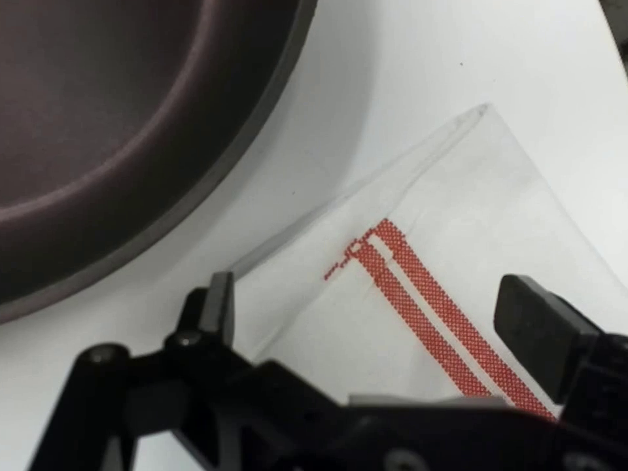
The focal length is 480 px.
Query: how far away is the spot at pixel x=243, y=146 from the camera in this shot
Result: 16.9 cm.
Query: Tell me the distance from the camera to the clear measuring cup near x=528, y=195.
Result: I can't tell, because I don't see any clear measuring cup.
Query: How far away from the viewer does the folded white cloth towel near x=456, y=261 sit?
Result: 24.3 cm.
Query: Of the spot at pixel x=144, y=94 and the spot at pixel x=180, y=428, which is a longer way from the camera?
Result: The spot at pixel x=144, y=94.
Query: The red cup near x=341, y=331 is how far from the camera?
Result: I don't see a red cup.
